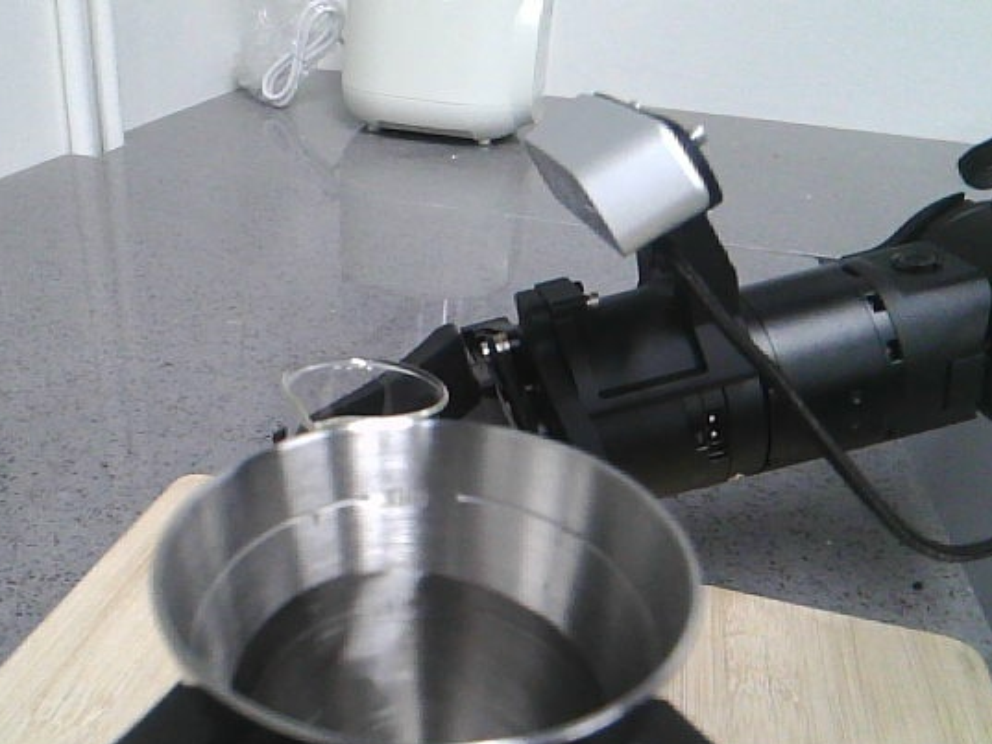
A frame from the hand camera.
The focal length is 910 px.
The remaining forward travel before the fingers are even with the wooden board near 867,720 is 11.5 cm.
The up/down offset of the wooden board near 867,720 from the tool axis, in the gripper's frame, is 10.4 cm down.
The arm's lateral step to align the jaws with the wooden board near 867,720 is 13.1 cm to the right.
